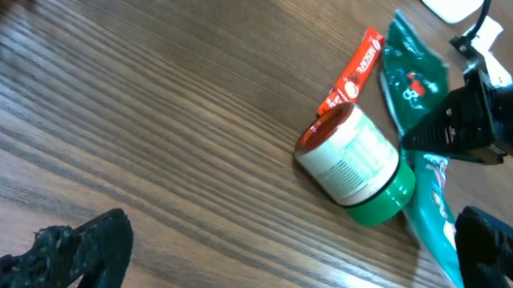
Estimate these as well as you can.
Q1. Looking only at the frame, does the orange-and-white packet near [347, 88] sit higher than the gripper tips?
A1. Yes.

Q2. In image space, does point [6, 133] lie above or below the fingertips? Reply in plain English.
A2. In the image, point [6, 133] is above the fingertips.

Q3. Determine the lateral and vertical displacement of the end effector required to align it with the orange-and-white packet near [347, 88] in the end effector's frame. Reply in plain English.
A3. It's 2.1 inches to the right and 1.8 inches down.

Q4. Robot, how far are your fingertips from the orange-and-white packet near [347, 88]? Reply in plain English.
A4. My estimate: 9.5 inches.

